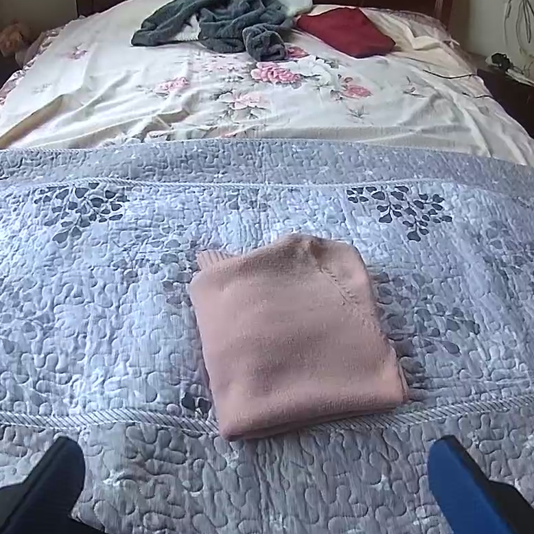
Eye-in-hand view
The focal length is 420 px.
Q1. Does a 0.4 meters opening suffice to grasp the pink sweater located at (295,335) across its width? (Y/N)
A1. Y.

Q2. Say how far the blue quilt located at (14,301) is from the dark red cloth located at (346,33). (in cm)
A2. 142.6 centimeters.

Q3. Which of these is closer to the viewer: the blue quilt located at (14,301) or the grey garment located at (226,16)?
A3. The blue quilt.

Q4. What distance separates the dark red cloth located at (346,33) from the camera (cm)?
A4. 124.7 centimeters.

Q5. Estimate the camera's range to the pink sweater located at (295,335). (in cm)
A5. 48.4 centimeters.

